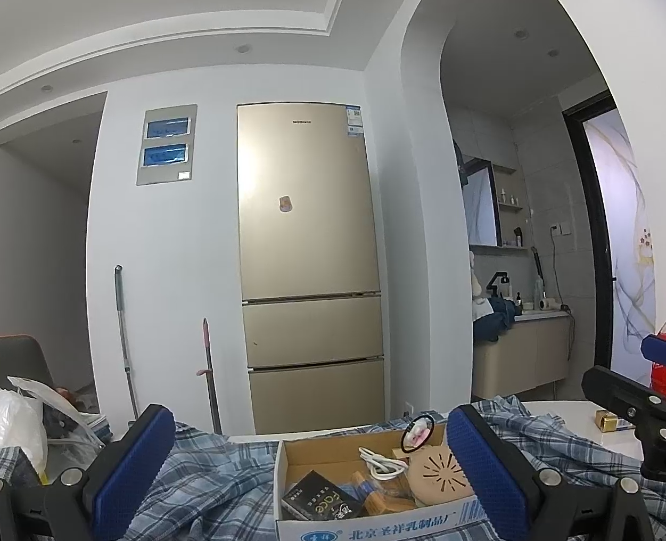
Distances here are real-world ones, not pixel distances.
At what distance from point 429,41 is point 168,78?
1.567 meters

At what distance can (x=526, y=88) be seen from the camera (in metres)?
1.734

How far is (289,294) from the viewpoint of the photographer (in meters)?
1.186

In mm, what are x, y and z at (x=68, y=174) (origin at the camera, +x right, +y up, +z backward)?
(-2770, 1143, -2546)

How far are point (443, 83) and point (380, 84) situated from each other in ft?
1.652

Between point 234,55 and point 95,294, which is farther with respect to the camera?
point 234,55

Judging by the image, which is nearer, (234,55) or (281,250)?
(281,250)

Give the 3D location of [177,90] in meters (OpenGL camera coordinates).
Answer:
(-0.933, 1.165, -1.659)

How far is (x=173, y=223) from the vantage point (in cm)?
159.2

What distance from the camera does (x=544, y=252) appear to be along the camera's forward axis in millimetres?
2002

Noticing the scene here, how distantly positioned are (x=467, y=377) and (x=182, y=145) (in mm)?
1945

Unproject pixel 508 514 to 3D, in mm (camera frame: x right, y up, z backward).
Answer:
(48, -61, -58)

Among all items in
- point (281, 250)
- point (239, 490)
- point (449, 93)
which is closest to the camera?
point (239, 490)

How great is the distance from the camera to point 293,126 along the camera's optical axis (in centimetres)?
125.2

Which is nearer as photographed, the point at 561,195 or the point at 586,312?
the point at 586,312

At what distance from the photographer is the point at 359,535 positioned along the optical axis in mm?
216

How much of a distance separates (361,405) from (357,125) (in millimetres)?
1159

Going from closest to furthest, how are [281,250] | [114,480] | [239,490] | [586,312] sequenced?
1. [114,480]
2. [239,490]
3. [281,250]
4. [586,312]

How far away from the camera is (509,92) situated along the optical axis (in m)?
1.834

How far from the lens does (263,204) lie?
3.925 feet

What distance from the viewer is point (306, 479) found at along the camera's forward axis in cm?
27.1

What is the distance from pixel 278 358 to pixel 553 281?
1.929 m

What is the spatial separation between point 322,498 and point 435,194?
1419 millimetres
